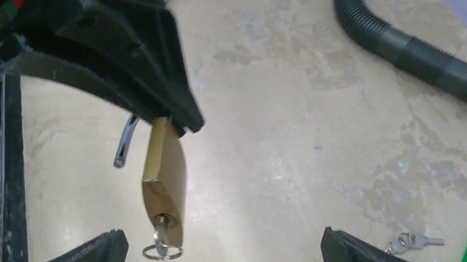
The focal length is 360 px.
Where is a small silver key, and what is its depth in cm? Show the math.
Position in the image: (419, 241)
Edges: (408, 240), (444, 240)
Size in pixels = 444 - 408 = 36 px
Real size ≈ 4.0 cm
Depth = focal length · real size / size in pixels = 360 · 4.0 / 36 = 40.0 cm
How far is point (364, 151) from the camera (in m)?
0.46
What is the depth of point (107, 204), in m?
0.43
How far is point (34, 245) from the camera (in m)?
0.41
